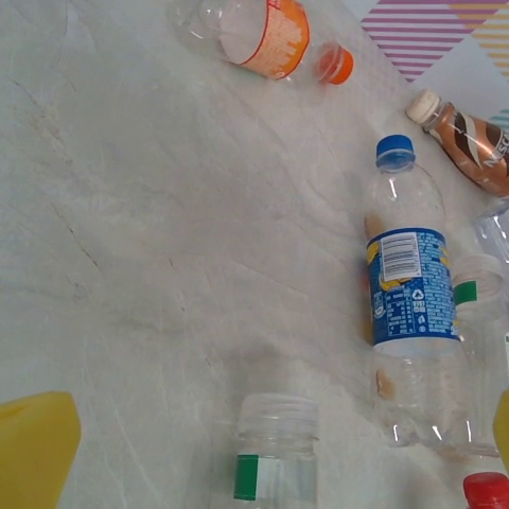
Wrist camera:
Question: If the arm swaps the places of the blue-labelled bottle at 398,198 and the brown bottle at 485,153, which way does the blue-labelled bottle at 398,198 travel in the image, right or left?
A) left
B) right
Answer: B

Question: Sweeping across the picture rightward, which of the blue-labelled bottle at 398,198 or the brown bottle at 485,153 gets touched first?
A) the blue-labelled bottle
B) the brown bottle
Answer: A

